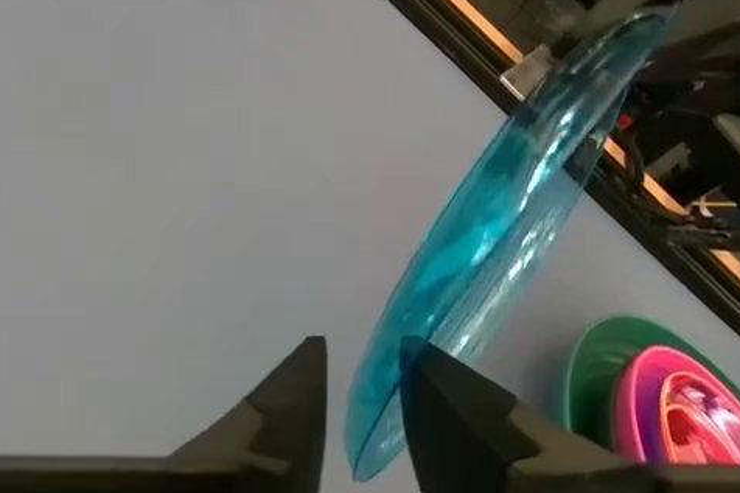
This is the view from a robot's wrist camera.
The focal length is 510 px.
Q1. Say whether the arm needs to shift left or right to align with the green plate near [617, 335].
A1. I'd say right.

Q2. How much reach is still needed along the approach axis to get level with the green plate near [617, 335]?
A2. Roughly 0.196m.

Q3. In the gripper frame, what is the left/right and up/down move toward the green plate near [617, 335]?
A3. Move the gripper 0.187m right and 0.096m down.

